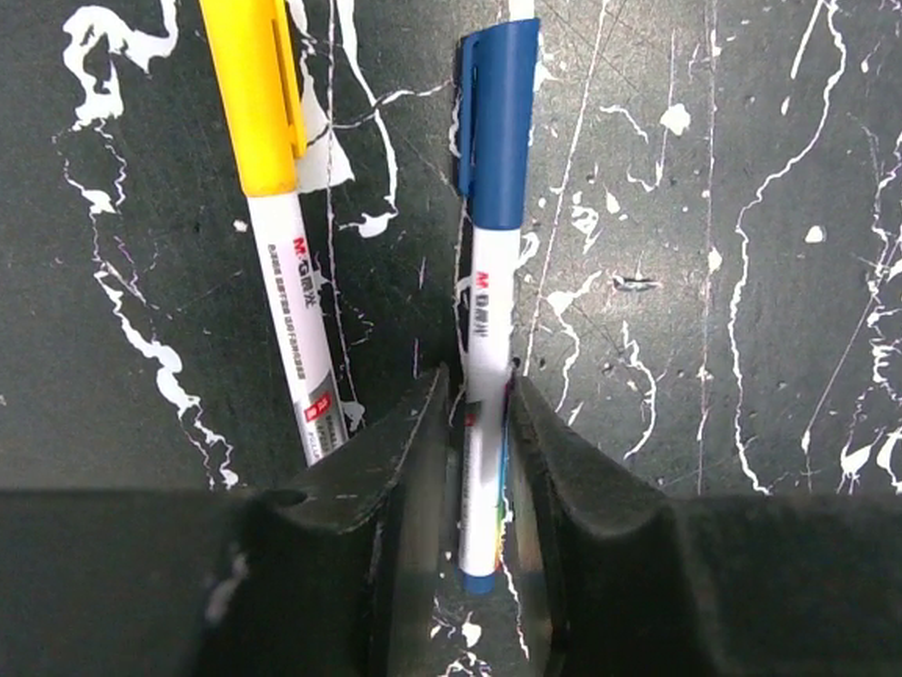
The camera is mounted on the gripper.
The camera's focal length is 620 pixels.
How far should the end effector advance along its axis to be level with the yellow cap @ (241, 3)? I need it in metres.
about 0.030m

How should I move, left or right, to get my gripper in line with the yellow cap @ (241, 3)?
left

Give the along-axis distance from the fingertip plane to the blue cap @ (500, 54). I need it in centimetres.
about 3.1cm

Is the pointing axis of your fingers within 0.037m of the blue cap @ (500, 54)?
nope

